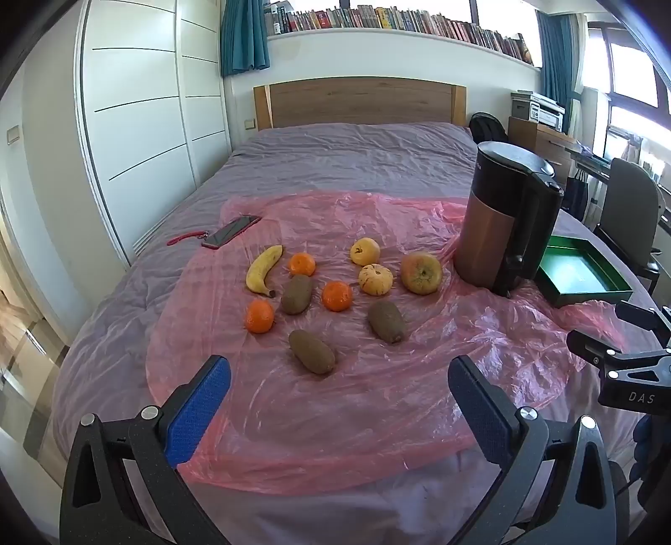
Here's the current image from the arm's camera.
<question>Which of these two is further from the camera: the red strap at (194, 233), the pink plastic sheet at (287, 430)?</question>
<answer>red strap</answer>
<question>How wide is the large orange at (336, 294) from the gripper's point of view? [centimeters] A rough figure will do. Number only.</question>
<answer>4</answer>
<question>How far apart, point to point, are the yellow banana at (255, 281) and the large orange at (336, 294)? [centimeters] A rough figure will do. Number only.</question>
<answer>14</answer>
